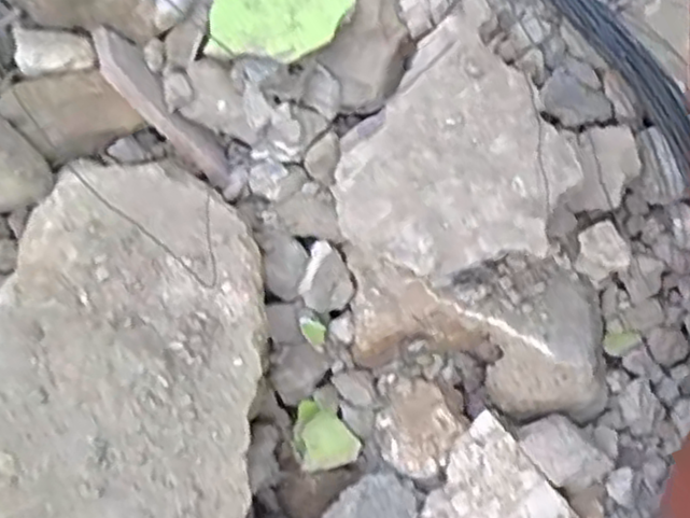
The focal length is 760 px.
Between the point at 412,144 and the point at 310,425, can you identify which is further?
the point at 310,425

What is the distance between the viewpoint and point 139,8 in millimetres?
421

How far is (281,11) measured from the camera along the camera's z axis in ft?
1.375

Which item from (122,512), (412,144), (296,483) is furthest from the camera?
(296,483)

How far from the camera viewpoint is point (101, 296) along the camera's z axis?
0.374 metres

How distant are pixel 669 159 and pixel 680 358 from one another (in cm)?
11.7

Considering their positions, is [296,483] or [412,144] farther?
[296,483]

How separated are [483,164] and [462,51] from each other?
0.237ft

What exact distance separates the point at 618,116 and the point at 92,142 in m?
0.307

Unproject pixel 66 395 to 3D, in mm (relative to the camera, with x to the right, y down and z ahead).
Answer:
(-127, 63, 353)

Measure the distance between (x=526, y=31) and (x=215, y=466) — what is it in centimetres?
30.3

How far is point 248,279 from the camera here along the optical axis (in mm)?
393

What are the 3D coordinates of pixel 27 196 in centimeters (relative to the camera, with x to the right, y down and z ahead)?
(-16.4, -3.2, 40.7)

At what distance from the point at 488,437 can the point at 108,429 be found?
196 mm

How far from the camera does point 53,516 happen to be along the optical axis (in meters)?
0.336

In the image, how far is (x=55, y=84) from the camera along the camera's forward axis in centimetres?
42.1

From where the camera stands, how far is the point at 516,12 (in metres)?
0.457

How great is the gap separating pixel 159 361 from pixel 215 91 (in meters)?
0.155

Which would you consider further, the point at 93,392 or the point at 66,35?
the point at 66,35

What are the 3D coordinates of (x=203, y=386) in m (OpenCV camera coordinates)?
(-0.067, 0.061, 0.368)

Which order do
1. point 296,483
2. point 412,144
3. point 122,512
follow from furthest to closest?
point 296,483 → point 412,144 → point 122,512

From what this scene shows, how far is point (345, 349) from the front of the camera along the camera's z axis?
0.441m

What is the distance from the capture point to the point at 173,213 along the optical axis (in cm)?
40.1
